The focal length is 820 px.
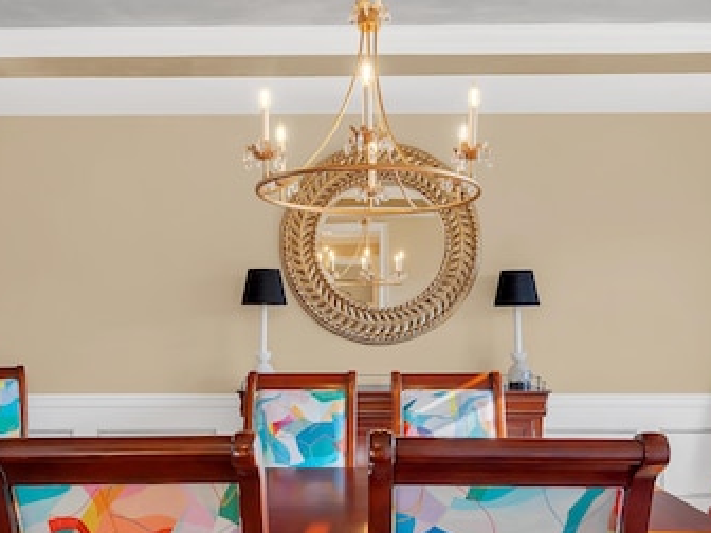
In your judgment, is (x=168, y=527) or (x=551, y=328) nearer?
(x=168, y=527)

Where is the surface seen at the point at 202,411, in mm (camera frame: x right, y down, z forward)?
(-829, 788, 4401)

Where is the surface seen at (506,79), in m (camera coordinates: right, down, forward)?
(0.71, -0.87, 3.94)

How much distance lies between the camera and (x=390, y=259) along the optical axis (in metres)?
4.39

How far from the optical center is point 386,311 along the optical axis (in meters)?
4.39

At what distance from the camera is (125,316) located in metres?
4.47

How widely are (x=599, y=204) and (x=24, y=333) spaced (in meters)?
3.20

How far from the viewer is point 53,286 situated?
4501 millimetres

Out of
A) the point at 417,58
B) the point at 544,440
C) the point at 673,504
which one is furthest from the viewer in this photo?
the point at 417,58

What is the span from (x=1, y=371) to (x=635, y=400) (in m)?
3.28

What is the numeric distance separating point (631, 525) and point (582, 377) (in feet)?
10.8

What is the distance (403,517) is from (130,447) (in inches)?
16.5

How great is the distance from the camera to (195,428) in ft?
14.4

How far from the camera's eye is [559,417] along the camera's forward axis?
4.34 m

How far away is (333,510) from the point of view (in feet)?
6.49

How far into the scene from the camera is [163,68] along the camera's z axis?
394 cm

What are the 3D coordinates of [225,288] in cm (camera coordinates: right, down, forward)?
(-70, 13, 446)

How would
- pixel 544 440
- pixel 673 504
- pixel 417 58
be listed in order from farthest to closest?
1. pixel 417 58
2. pixel 673 504
3. pixel 544 440

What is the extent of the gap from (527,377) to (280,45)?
78.4 inches

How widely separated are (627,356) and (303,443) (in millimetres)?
2207

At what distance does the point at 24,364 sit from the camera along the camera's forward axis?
176 inches

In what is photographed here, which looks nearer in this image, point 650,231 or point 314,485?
point 314,485

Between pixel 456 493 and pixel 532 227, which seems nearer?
pixel 456 493
